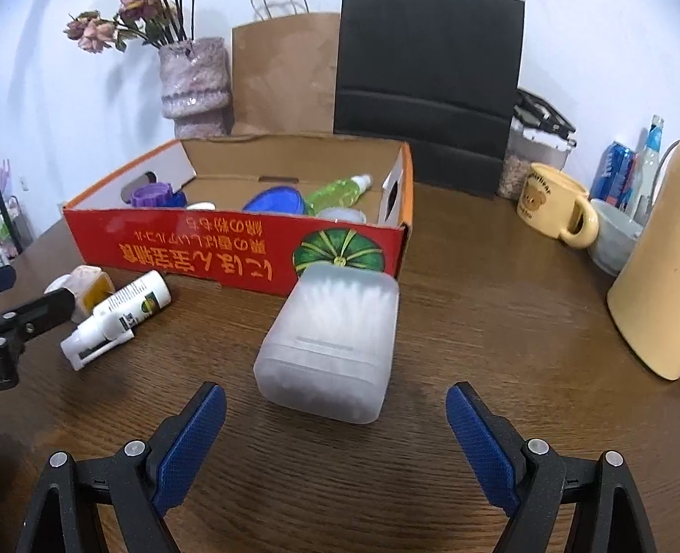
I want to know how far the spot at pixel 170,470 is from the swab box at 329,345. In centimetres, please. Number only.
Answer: 9.5
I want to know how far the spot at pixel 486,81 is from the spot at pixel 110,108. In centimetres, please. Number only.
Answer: 86.2
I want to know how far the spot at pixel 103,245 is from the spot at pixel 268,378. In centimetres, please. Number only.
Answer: 22.4
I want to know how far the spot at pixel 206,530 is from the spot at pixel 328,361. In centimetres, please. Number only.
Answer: 10.5
